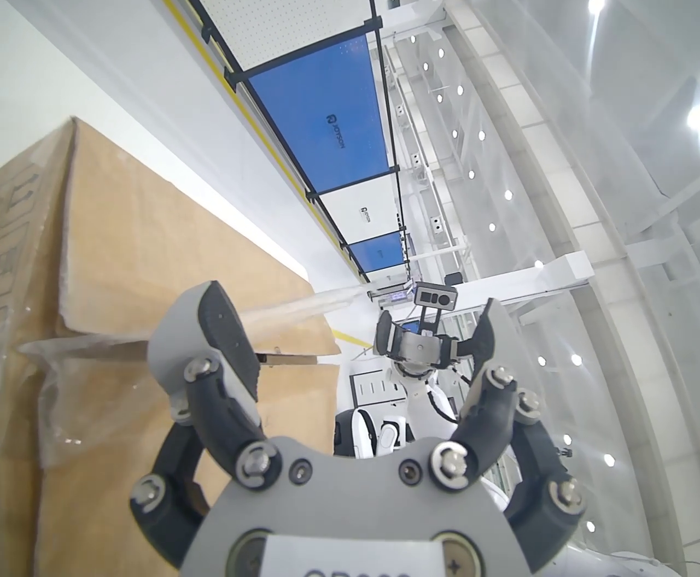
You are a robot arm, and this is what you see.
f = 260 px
depth of the box at 137,235 ... 0.14 meters
point 182,410 depth (from camera) ... 0.07 meters
camera-nearest of point 588,233 and point 552,405 ... Point 588,233
larger camera distance point 618,257 or point 140,505 ... Point 618,257
spatial distance point 434,142 to the box at 137,235 ... 8.12 meters
lens-to-point 434,142 distance ... 6.91 meters
